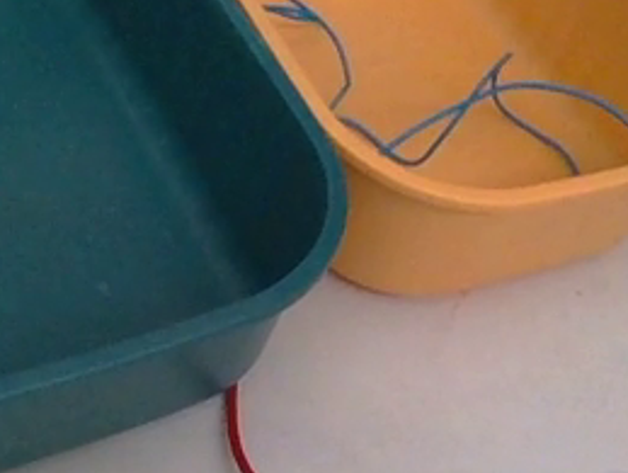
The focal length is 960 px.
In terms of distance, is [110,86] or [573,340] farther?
[110,86]

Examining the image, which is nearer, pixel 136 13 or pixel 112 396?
pixel 112 396

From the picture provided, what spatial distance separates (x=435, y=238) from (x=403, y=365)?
0.046 m

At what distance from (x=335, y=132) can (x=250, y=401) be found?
0.083m

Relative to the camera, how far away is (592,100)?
0.392 meters

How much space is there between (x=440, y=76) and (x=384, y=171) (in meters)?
0.145

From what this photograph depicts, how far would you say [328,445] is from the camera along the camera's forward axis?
284 mm

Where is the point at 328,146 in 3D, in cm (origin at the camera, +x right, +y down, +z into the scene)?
(0.3, -2.4, 26.9)

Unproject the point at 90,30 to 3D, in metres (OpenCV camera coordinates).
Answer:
(-0.086, -0.079, 0.370)

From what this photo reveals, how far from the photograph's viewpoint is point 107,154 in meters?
0.333

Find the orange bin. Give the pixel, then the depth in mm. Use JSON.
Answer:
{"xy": [527, 207], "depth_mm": 277}

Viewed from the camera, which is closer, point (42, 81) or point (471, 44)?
point (42, 81)

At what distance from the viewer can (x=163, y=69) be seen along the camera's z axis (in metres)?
0.336

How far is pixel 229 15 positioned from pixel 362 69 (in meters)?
0.109

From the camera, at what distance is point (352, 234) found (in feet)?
0.977

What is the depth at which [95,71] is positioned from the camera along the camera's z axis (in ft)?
1.175

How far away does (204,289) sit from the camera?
0.305 m

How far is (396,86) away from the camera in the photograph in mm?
393
